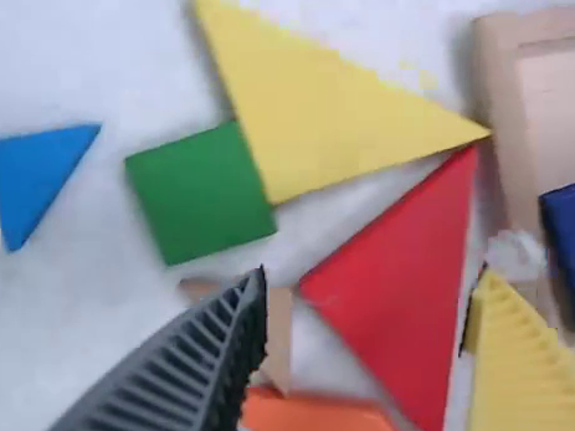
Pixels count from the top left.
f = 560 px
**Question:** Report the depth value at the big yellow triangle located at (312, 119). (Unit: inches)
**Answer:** Around 6.5 in.

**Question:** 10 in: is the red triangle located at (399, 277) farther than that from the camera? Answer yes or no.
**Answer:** No

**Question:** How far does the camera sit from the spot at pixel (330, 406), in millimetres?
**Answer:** The camera is 180 mm from the spot at pixel (330, 406).

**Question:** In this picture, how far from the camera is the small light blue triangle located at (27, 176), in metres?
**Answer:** It's about 0.166 m away.

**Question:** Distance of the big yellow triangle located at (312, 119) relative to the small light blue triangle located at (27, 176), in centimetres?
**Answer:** About 8.5 cm, straight-line.

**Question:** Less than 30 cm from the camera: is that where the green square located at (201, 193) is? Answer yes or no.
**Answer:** Yes

